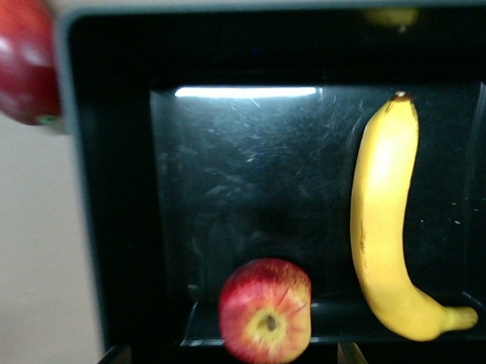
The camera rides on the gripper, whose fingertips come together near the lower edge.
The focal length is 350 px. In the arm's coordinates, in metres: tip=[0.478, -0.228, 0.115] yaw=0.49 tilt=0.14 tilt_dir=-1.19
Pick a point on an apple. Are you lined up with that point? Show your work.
Apple: pixel (266, 313)
Going straight down, the gripper lands at: (243, 297)
Offset right in the picture ≈ 0.015 m
Offset up in the picture ≈ -0.010 m
Picture right, in the arm's axes = (cos(yaw), sin(yaw)) = (cos(0.49), sin(0.49)) = (0.882, 0.471)
Picture up, in the arm's axes = (-sin(yaw), cos(yaw)) = (-0.471, 0.882)
Move = offset right * picture right + offset up * picture up = 0.015 * (0.882, 0.471) + (-0.010) * (-0.471, 0.882) = (0.018, -0.002) m
Target = tip + move = (0.478, -0.228) + (0.018, -0.002) = (0.496, -0.230) m
Length of the move = sqrt(0.018^2 + (-0.002)^2) = 0.018 m
Lined up (within 0.02 m)? 0.018 < 0.02, so yes
